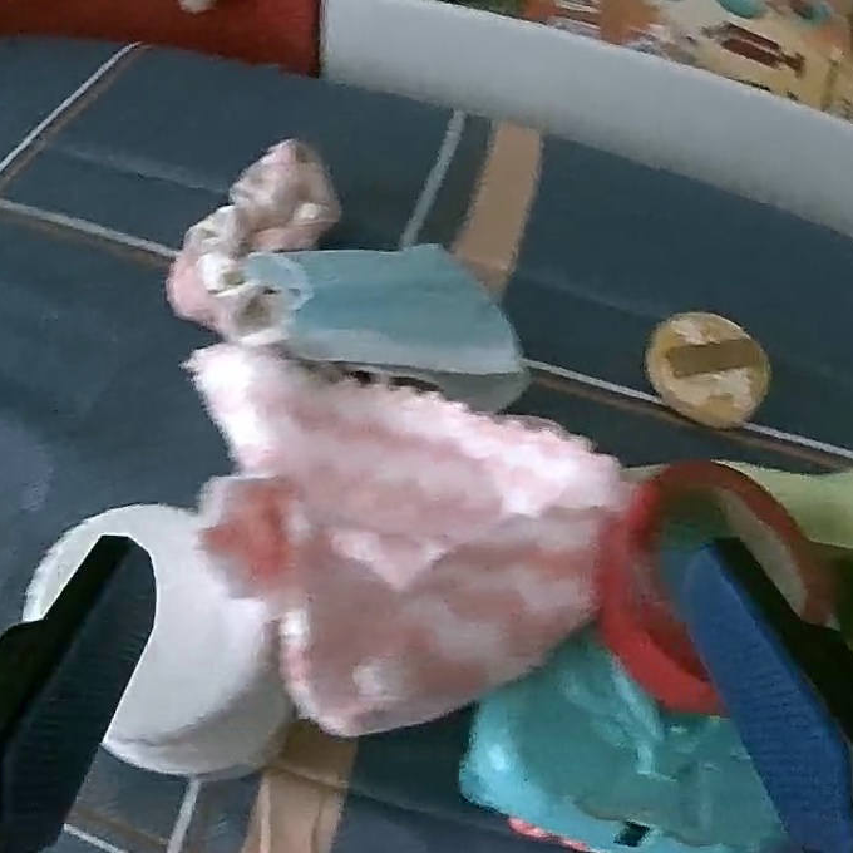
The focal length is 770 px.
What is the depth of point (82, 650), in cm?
8.2
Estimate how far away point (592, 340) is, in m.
0.31
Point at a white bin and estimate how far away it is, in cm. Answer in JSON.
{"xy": [646, 107], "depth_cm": 39.8}
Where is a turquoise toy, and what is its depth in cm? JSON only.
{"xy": [609, 759], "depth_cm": 14.1}
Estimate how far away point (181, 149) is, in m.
0.35
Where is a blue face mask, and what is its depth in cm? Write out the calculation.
Location: (395, 307)
Opposite edges: (246, 270), (518, 342)
Size in pixels = √((518 - 246)² + (342 - 270)²) = 281 px
Actual size ≈ 10.1 cm
Distance from the camera = focal length · actual size / size in pixels = 770 · 10.1 / 281 = 27.7 cm
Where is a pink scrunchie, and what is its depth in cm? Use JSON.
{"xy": [270, 207], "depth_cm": 29.5}
